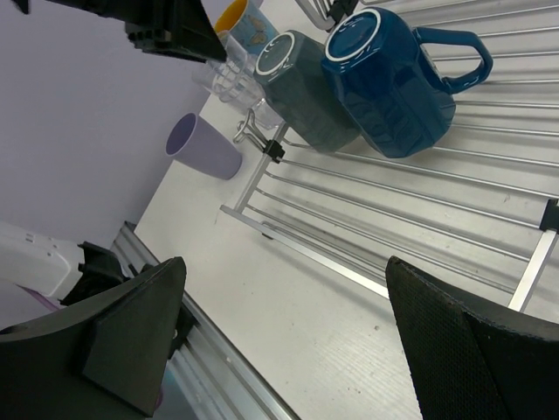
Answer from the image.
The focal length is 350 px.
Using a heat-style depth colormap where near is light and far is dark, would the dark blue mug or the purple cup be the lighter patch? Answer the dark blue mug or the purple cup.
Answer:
the dark blue mug
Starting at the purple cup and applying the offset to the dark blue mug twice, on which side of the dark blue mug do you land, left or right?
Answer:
right
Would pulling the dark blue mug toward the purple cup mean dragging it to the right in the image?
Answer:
no
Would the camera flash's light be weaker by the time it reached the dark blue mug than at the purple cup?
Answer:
no
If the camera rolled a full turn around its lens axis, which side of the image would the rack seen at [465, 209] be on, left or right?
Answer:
right
